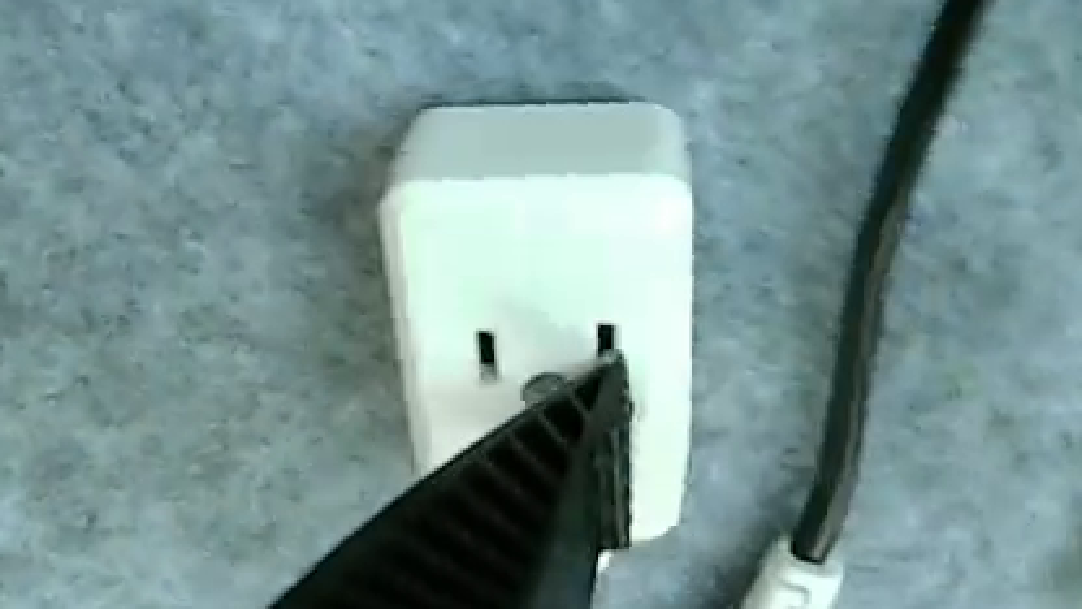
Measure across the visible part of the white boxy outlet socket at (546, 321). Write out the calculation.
Actual span: about 3.2 cm
Edge pixels: (394, 321), (690, 321)
Span in the image = 690 - 394 = 296 px
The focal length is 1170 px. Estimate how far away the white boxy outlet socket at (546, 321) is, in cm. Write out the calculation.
Distance from the camera = focal length * actual span / span in the image = 1170 * 3.2 / 296 = 12.6 cm
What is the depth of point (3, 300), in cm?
14.5
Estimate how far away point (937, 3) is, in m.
0.118
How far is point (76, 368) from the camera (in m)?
0.149
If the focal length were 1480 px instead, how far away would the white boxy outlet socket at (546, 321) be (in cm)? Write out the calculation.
Distance from the camera = focal length * actual span / span in the image = 1480 * 3.2 / 296 = 16.0 cm
